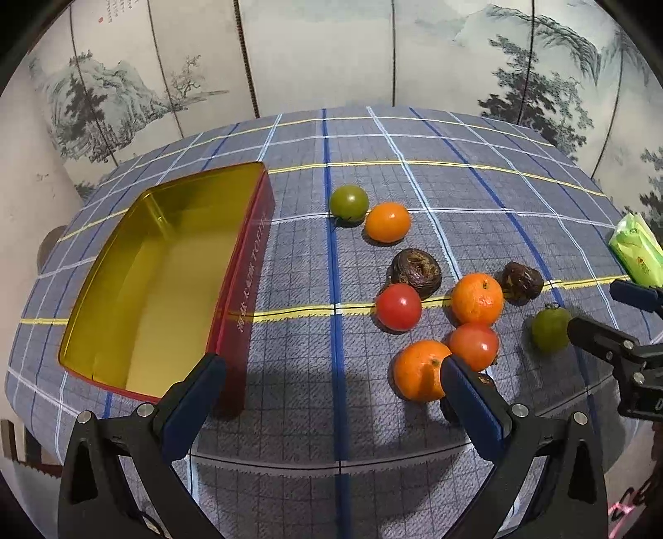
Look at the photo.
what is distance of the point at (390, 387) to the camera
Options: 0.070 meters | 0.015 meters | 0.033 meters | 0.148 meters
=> 0.148 meters
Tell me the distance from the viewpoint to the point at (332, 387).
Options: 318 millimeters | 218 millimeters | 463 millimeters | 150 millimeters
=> 150 millimeters
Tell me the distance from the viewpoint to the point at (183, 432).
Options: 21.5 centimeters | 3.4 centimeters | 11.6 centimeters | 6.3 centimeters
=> 6.3 centimeters
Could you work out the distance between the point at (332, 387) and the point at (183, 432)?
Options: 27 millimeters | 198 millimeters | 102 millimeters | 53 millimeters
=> 102 millimeters
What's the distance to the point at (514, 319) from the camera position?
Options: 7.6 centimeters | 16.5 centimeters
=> 16.5 centimeters
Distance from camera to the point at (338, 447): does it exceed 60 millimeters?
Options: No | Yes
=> Yes
